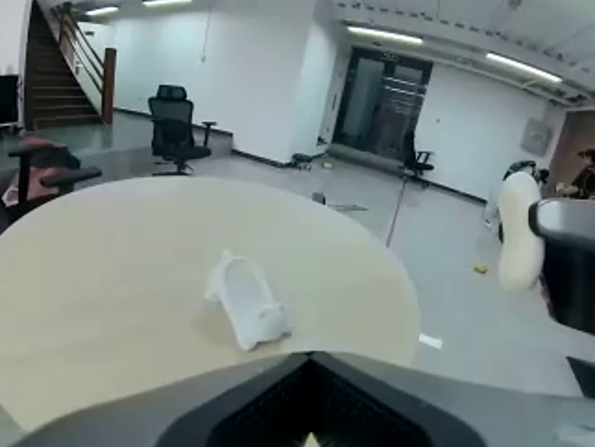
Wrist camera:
Verify: width of the dish > 10 centimetres? No
